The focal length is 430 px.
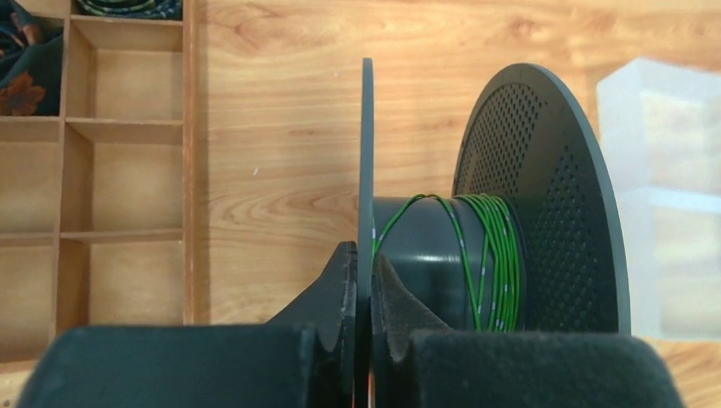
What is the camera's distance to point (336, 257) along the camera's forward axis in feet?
0.436

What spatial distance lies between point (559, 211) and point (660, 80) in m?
0.464

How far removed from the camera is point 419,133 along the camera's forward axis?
1.411 ft

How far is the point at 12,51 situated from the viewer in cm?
31.5

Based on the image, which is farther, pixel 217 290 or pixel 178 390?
pixel 217 290

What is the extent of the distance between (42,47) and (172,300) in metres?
0.204

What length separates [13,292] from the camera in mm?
321

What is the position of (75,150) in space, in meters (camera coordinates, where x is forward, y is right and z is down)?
(0.327, -0.217, -0.041)

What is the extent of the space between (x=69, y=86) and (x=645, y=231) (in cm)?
51.8

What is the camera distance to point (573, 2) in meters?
0.514

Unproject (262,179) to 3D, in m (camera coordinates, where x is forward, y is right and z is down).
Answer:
(0.385, -0.087, -0.022)

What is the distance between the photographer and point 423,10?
46.0 centimetres

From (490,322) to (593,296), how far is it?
48 millimetres

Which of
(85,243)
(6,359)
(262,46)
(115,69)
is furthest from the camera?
(262,46)

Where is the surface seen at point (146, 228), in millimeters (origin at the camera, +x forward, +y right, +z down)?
(352, -176, 20)

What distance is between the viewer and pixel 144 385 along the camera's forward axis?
0.032 m

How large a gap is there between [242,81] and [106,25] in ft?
0.370

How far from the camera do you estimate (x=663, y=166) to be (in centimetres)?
49.4

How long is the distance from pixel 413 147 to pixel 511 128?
252 millimetres

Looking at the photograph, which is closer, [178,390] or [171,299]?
[178,390]

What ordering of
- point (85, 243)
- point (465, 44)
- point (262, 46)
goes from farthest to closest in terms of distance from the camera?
point (465, 44)
point (262, 46)
point (85, 243)

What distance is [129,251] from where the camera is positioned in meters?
0.346

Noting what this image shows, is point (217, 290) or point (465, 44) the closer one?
point (217, 290)
